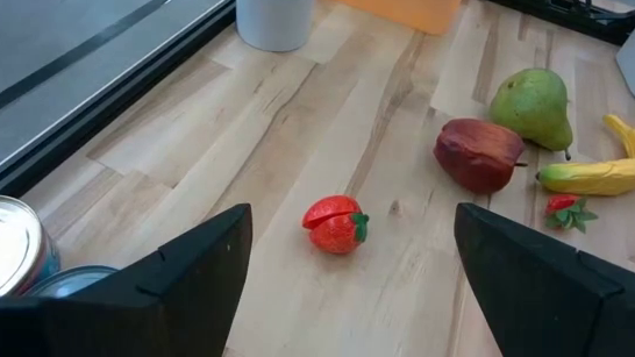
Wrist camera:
Operator: Suppose the gripper picks items starting from the bottom of the frame and working up. Which of the yellow banana or the strawberry at (337, 235) does it pick first?
Robot: The strawberry
Operator: Held up as a printed transparency and seen from its reverse side, which side of the strawberry at (337, 235) would the green pear be on, right or left?
Robot: Left
Operator: If the picture were rotated 90 degrees to the right, would the yellow banana sit below or above the strawberry at (337, 235)?
Robot: Below
Operator: Of right or left, which half of the picture contains the yellow banana?
Robot: Right
Operator: Panning which way, right or left, would bring the green pear through the centre of the view before it exits?
Robot: Right
